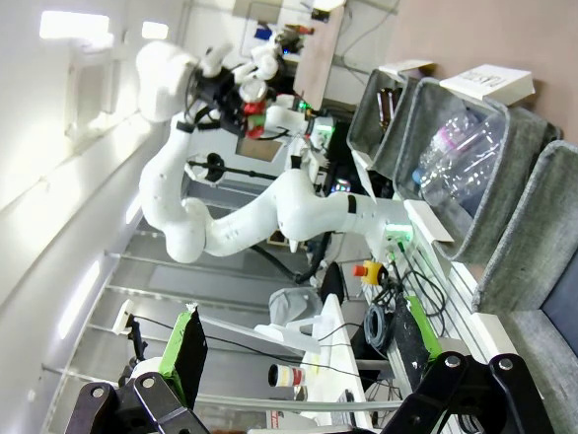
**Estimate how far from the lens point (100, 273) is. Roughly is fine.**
In camera coordinates, point (100, 273) has a depth of 344cm.

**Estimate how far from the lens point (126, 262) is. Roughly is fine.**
In camera coordinates, point (126, 262) has a depth of 389cm.

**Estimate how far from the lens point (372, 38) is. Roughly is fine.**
In camera coordinates, point (372, 38) has a depth of 236cm.

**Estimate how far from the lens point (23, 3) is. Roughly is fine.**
In camera coordinates, point (23, 3) has a depth of 143cm.

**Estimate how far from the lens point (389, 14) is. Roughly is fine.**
In camera coordinates, point (389, 14) has a depth of 235cm.

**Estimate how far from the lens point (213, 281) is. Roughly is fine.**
In camera coordinates, point (213, 281) has a depth of 413cm.

